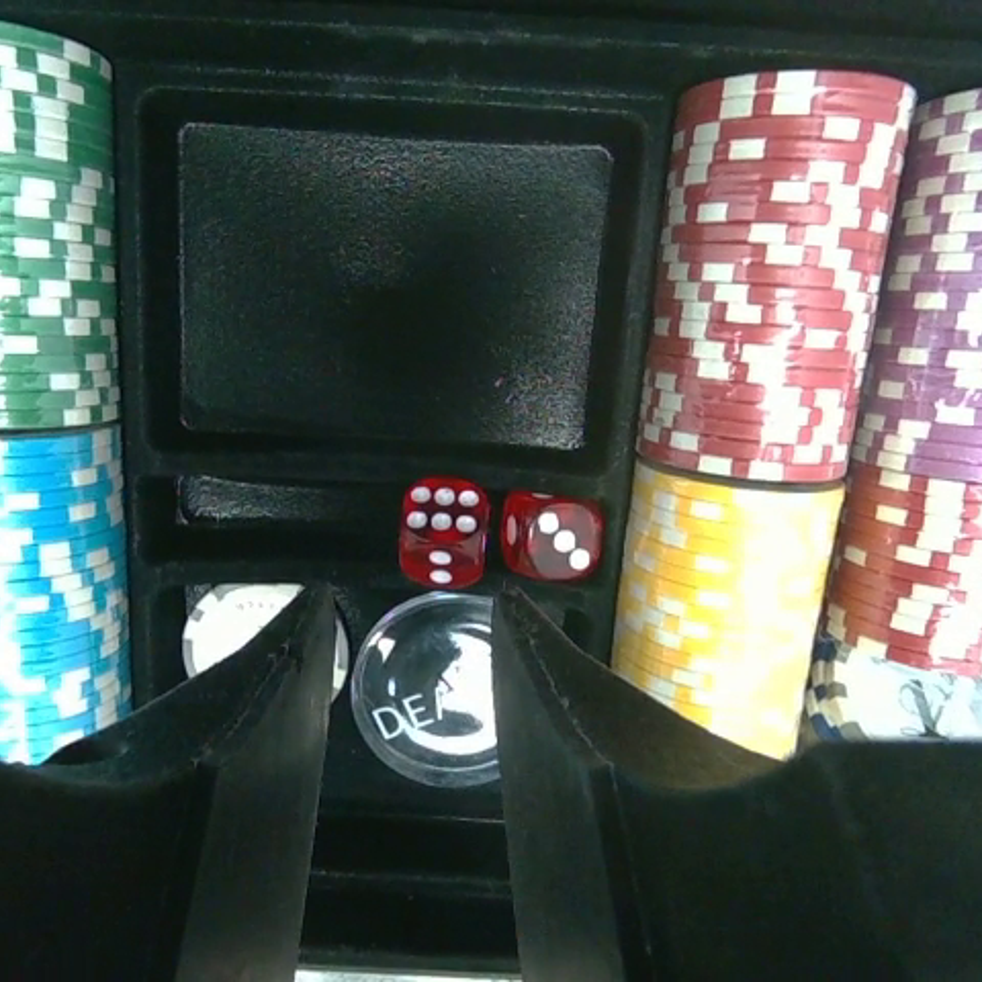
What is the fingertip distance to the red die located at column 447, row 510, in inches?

Roughly 1.0 in

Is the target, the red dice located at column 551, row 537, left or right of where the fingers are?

Right

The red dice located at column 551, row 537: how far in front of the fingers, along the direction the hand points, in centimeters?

Roughly 2.0 cm

